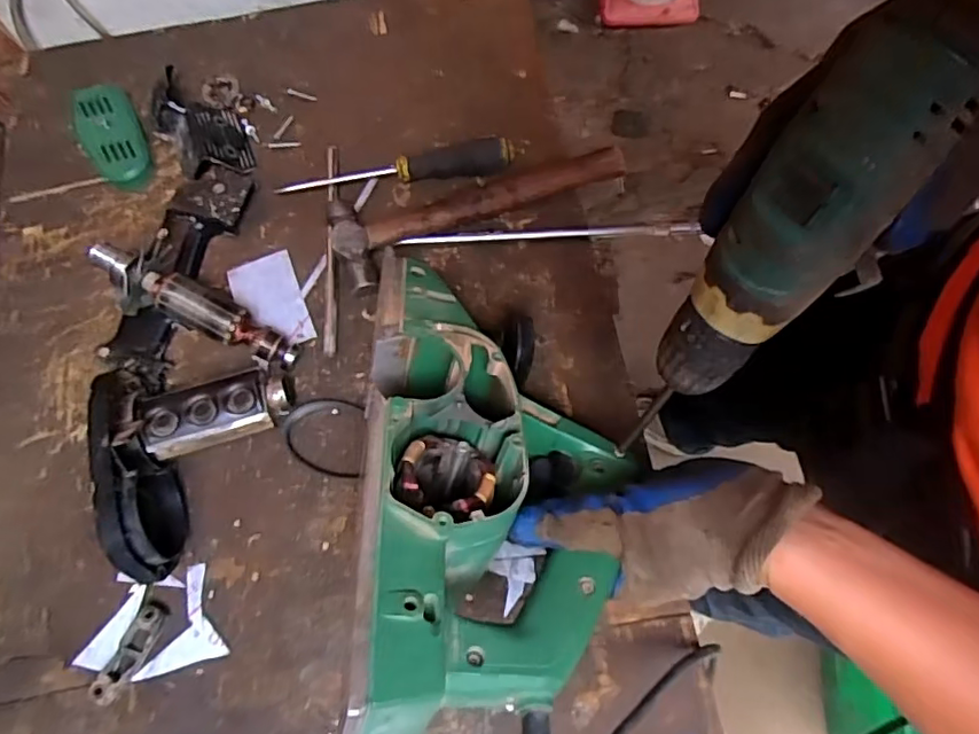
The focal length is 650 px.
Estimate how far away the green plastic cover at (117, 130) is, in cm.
55.1
